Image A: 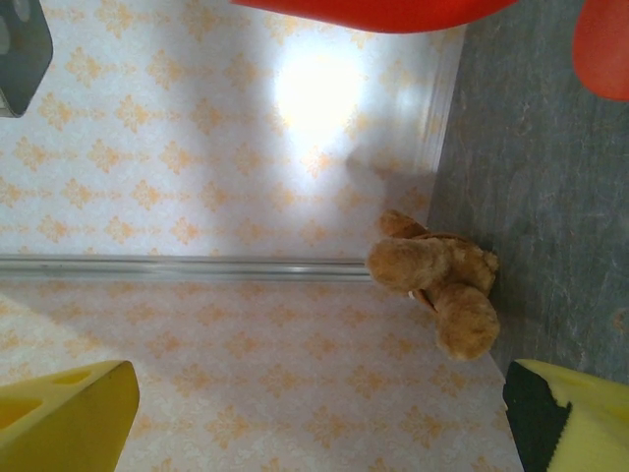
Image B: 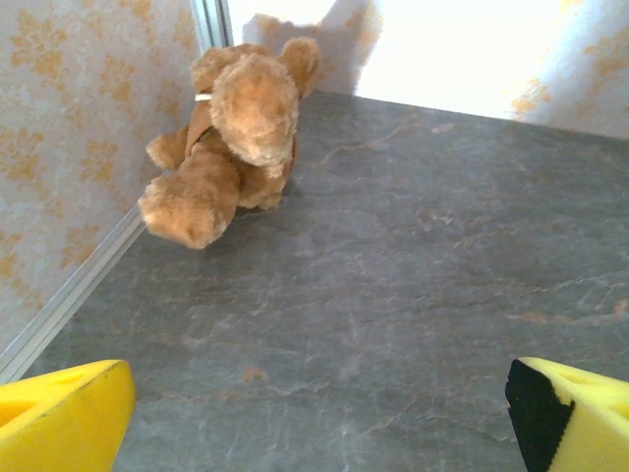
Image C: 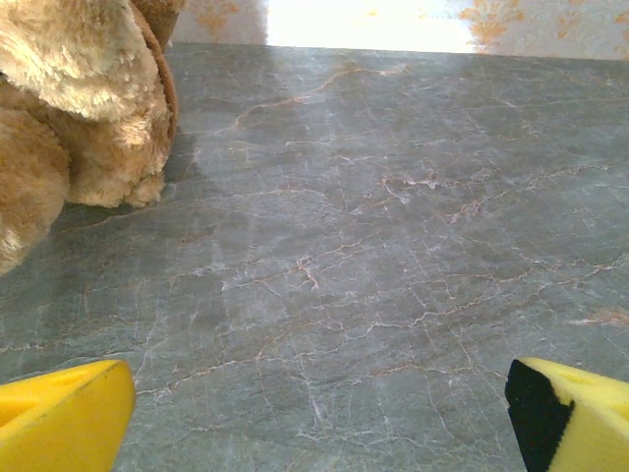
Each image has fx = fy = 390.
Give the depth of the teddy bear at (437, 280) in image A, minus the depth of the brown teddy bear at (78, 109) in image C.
30.2 cm

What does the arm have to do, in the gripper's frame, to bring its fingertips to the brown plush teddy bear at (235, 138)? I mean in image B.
5.8 cm to the left, 1.4 cm up and 21.4 cm forward

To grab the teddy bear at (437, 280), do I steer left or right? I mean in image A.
right

